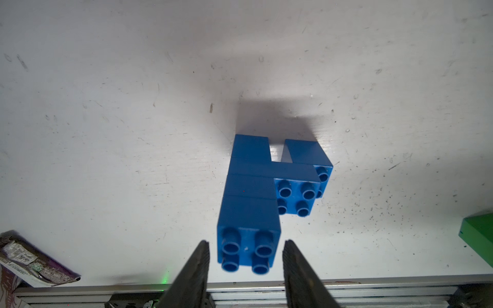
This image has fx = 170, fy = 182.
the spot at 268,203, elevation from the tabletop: 7.8 cm.
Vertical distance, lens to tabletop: 14.9 cm.
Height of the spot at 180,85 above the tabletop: 0.0 cm.
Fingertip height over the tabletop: 9.2 cm.
